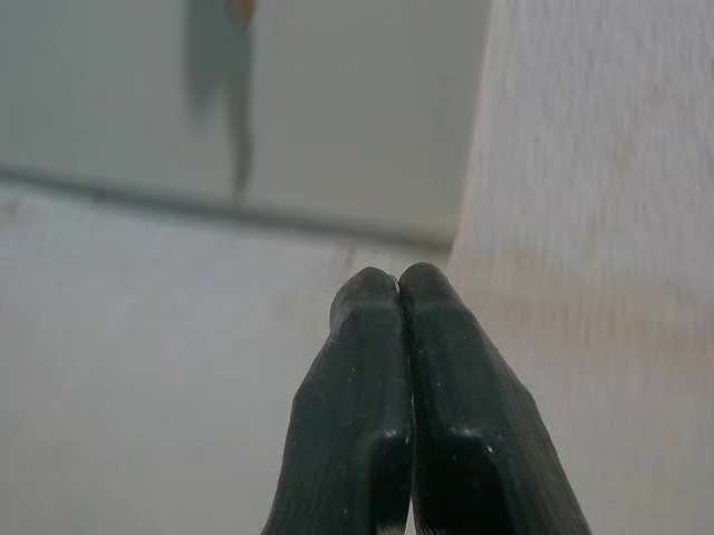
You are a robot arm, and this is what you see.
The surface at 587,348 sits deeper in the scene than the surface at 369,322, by 8.4cm.
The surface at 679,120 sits 12.1cm from the camera.
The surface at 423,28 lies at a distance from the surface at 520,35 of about 2.7cm.
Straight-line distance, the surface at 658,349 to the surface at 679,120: 7.4cm.
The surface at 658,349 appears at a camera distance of 14.9cm.
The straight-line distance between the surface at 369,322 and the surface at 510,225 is 9.0cm.
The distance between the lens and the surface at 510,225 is 14.6cm.
